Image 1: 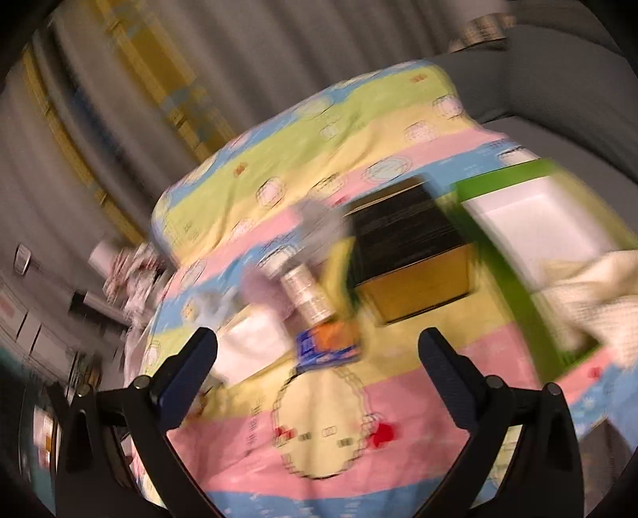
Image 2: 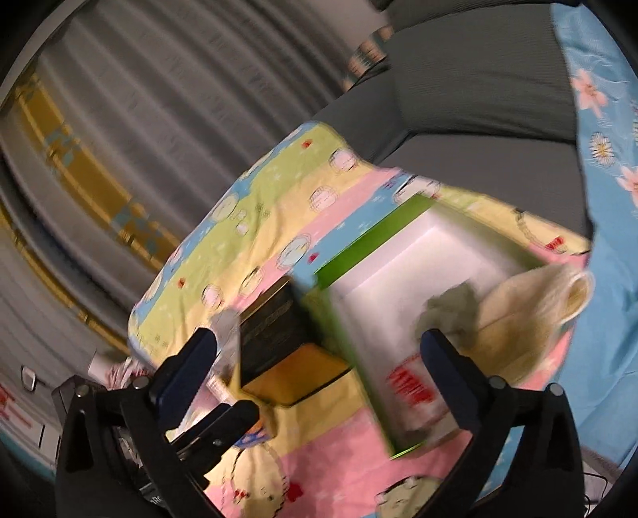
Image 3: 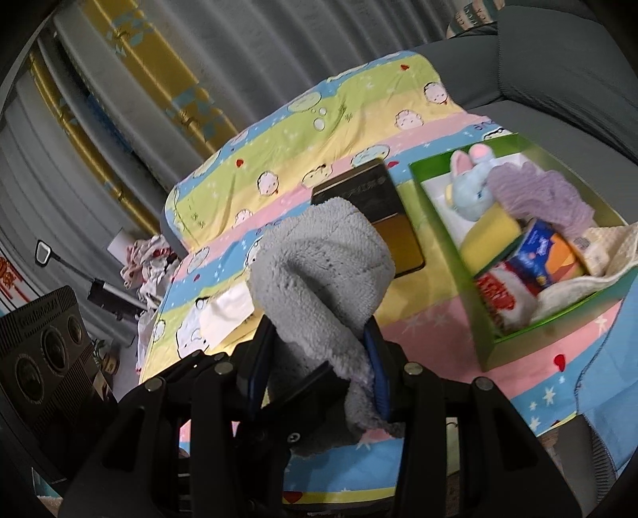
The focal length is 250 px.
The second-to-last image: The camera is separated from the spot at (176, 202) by 93.9 centimeters.
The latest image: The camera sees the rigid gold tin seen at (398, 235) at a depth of 24.4 centimeters.
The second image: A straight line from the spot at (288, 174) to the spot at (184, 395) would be 63.6 centimeters long.
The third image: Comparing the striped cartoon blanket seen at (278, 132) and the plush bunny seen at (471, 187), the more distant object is the striped cartoon blanket.
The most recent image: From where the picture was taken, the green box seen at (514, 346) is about 12.4 centimeters away.
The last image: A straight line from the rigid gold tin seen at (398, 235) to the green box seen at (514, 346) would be 15.8 centimeters long.
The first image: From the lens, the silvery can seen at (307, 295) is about 28.4 centimeters away.
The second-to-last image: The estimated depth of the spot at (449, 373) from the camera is 8.1 centimeters.
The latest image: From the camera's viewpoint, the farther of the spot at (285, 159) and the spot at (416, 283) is the spot at (285, 159).
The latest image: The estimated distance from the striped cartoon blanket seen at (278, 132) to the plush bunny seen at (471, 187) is 55.3 centimeters.
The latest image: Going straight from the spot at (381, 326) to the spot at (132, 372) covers 207.0 centimeters.
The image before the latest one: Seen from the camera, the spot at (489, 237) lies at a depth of 22.1 centimeters.
